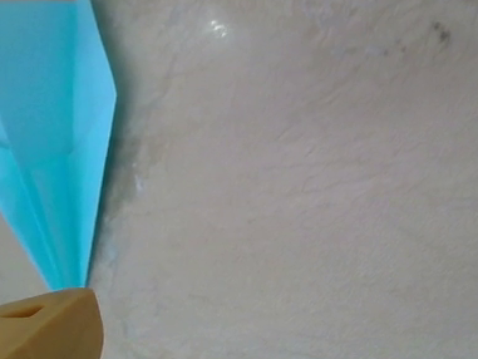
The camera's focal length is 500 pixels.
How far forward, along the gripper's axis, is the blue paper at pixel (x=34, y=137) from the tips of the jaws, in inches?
About 7.4 in
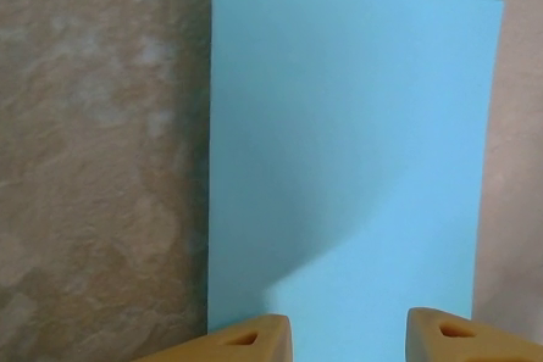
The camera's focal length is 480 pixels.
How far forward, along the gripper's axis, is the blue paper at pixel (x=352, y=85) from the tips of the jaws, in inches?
About 0.5 in
